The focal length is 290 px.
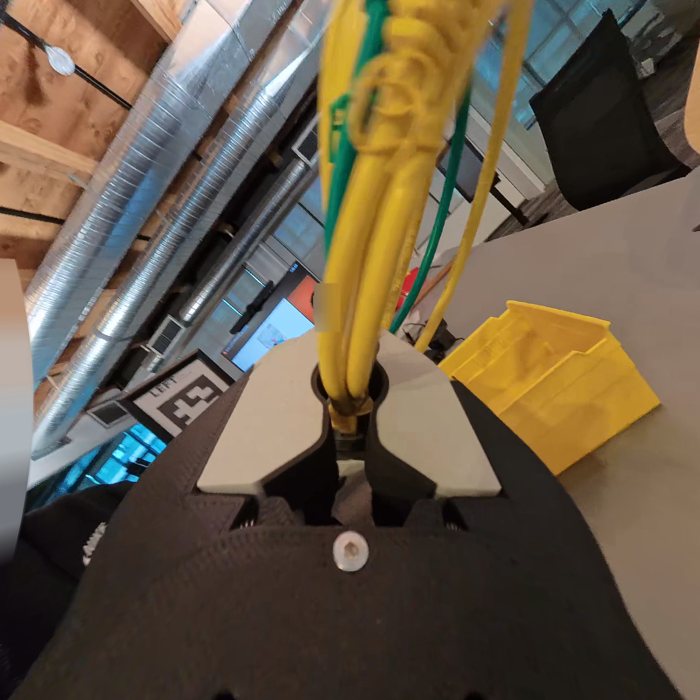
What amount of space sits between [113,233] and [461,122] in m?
3.306

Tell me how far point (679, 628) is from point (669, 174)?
3.342ft

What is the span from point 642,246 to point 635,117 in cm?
64.4

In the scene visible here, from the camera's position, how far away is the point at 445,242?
4.762 meters

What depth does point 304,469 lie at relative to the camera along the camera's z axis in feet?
0.222

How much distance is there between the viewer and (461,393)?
0.087 metres

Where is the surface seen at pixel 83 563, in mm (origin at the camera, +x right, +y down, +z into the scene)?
(-296, 237, 326)

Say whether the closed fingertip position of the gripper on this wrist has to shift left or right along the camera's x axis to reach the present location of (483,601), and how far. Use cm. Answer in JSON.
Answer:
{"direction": "right", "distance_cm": 2.0}

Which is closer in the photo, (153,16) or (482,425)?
(482,425)

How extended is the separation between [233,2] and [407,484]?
3.171 meters

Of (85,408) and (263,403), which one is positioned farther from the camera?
(85,408)

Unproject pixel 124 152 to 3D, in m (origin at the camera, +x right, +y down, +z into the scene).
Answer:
(-1.652, -1.441, 2.148)

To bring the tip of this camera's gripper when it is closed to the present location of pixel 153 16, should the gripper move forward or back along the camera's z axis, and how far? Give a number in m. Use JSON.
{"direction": "forward", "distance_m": 1.758}

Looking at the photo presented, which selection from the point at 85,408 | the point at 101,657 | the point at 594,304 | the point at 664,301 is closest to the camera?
the point at 101,657

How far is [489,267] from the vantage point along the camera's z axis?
1110 mm

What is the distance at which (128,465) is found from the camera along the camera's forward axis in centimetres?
464.7

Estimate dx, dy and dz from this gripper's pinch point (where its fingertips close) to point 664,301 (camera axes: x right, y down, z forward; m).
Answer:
(0.381, -0.048, 0.213)

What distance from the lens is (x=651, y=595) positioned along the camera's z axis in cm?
19.5

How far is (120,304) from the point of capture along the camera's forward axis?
3.268 metres

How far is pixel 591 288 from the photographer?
0.494 metres

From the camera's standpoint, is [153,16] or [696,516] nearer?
[696,516]

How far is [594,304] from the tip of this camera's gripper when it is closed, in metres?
0.497

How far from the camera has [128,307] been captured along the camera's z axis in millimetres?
3318

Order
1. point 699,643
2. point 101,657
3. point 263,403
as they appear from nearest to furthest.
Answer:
point 101,657, point 263,403, point 699,643

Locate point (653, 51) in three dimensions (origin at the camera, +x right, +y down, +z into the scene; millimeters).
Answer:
(3638, -3577, 3524)
